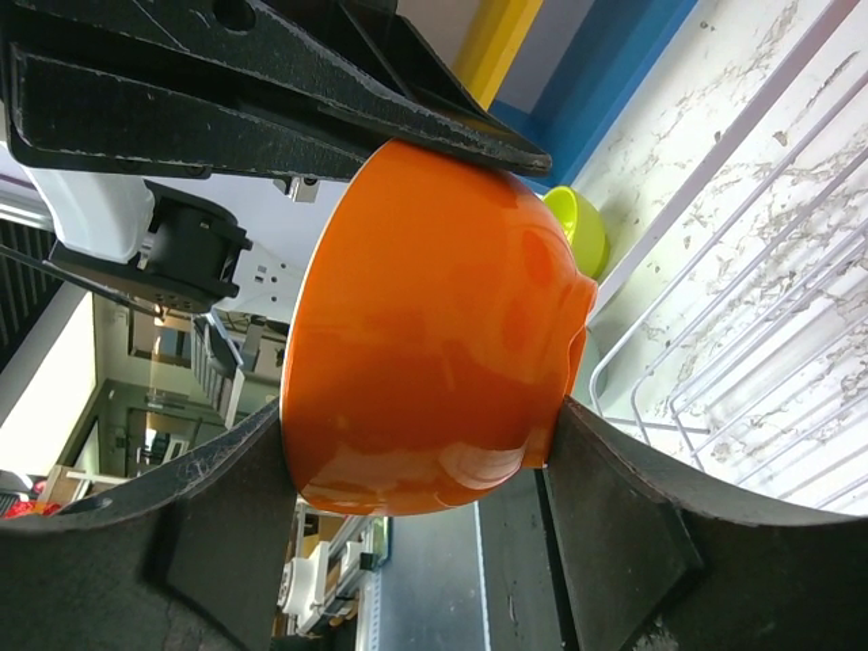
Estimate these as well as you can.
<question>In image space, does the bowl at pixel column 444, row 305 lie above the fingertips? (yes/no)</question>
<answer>Yes.</answer>
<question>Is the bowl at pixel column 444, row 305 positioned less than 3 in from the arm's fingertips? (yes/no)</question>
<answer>Yes.</answer>
